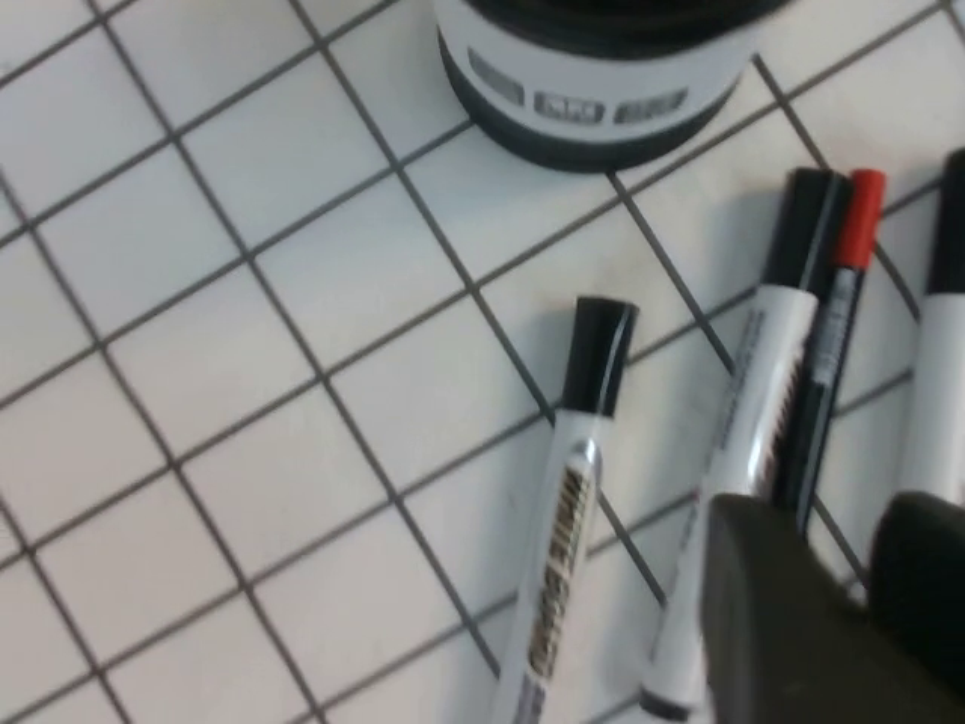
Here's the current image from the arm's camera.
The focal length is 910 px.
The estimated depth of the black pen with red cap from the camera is 23.5 cm.
